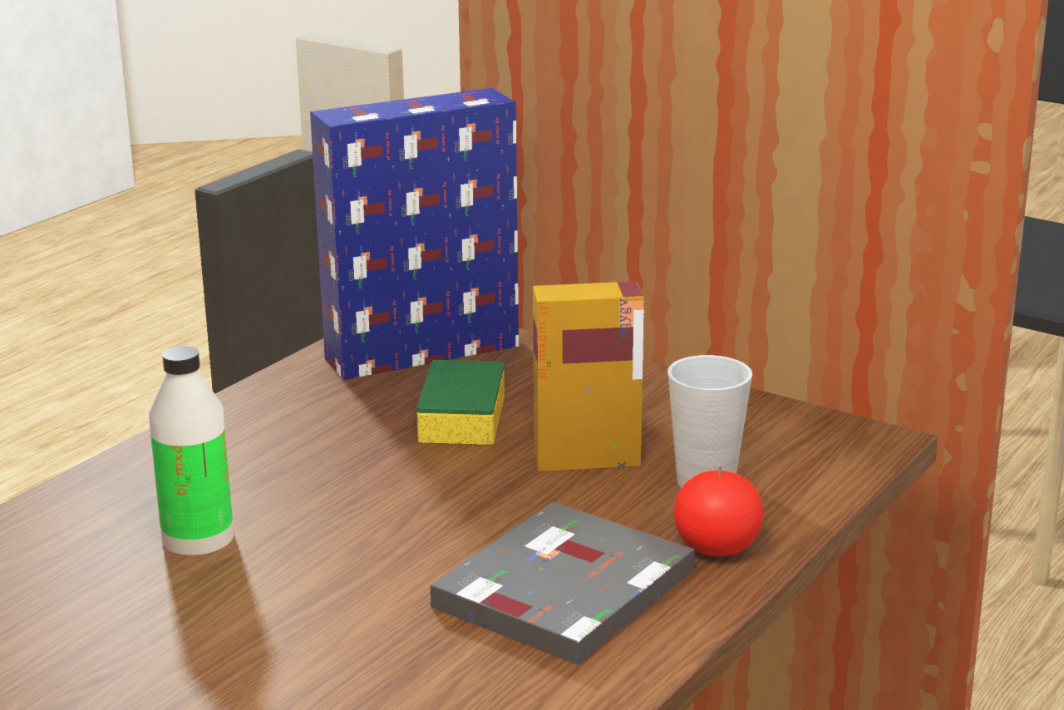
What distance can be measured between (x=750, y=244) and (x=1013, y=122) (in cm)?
32.8

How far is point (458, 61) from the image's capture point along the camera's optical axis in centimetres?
513.8

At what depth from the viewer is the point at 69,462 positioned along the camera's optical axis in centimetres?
326.8

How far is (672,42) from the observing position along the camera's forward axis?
188.8cm

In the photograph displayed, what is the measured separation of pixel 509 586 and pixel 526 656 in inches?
2.83

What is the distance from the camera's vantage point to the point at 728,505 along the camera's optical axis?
1.468m

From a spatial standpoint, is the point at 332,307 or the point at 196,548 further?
the point at 332,307

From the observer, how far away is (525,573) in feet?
4.728

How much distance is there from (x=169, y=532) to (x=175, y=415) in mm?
112

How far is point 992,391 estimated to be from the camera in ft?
5.959

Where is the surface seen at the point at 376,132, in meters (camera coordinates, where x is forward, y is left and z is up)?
(1.751, 0.152, 0.218)

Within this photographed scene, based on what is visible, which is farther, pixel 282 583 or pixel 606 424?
pixel 606 424

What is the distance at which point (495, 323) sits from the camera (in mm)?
1890

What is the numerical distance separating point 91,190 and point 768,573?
11.280 ft

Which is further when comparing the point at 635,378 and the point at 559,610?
the point at 635,378

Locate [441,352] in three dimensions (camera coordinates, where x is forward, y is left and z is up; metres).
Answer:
(1.875, 0.095, 0.003)

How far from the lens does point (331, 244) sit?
1791 millimetres
